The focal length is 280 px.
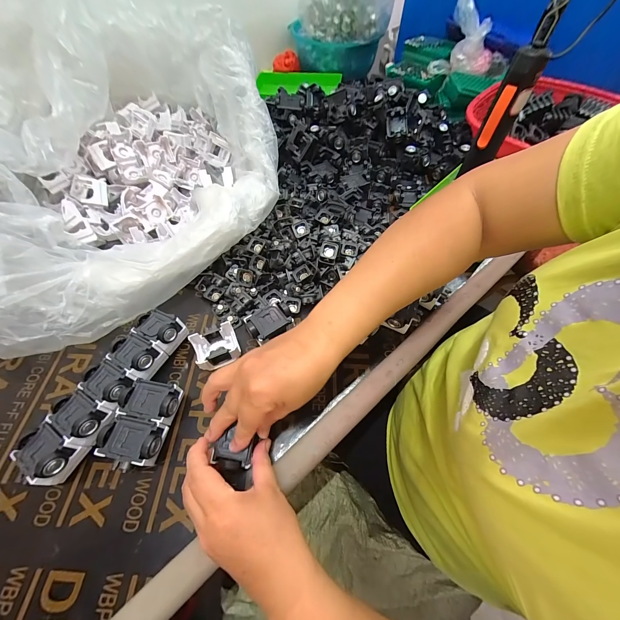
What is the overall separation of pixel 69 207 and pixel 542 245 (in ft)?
2.19

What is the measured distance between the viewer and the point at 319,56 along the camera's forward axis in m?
0.76

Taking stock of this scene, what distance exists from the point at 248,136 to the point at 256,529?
21.99 inches

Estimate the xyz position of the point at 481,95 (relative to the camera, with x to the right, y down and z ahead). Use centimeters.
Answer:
(35.2, -44.0, 56.6)

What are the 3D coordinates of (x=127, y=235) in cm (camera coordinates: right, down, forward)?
(-33.2, -13.4, 50.0)

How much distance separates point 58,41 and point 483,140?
658 millimetres

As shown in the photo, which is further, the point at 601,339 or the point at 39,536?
the point at 39,536

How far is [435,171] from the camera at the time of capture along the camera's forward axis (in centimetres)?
56.8

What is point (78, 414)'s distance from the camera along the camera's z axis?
31.4 centimetres

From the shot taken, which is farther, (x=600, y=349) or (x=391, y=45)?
(x=391, y=45)

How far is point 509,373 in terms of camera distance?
22.2 cm

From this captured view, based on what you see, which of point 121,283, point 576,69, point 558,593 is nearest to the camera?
point 558,593

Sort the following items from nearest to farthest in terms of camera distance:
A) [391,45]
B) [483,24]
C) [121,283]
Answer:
[121,283] < [483,24] < [391,45]

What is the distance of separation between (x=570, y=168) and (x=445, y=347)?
0.882ft

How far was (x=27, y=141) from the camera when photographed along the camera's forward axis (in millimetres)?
426

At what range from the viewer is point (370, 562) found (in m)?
0.48

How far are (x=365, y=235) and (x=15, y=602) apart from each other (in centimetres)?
60.6

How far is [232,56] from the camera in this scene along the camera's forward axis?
486mm

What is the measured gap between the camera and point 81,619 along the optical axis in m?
0.26

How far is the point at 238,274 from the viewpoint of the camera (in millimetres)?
441

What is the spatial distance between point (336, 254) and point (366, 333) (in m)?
0.20

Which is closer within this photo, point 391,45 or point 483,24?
point 483,24

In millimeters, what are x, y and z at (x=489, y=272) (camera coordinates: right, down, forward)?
(284, -59, 436)
